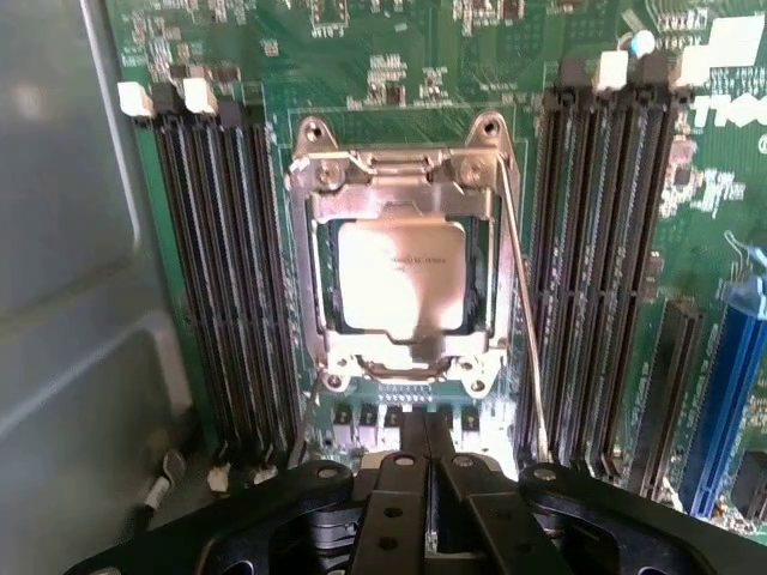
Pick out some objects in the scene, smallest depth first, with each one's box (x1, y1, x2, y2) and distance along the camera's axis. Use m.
- black RAM slot: [594, 99, 678, 476], 0.137 m
- black RAM slot: [515, 91, 566, 467], 0.139 m
- green motherboard: [107, 0, 767, 544], 0.143 m
- black RAM slot: [155, 120, 238, 444], 0.152 m
- blue expansion slot: [680, 276, 767, 518], 0.153 m
- black RAM slot: [627, 301, 702, 498], 0.155 m
- metal CPU socket bracket: [285, 110, 520, 399], 0.157 m
- black RAM slot: [183, 126, 265, 456], 0.157 m
- black RAM slot: [536, 101, 584, 456], 0.165 m
- black RAM slot: [548, 109, 599, 461], 0.167 m
- black RAM slot: [248, 129, 300, 446], 0.189 m

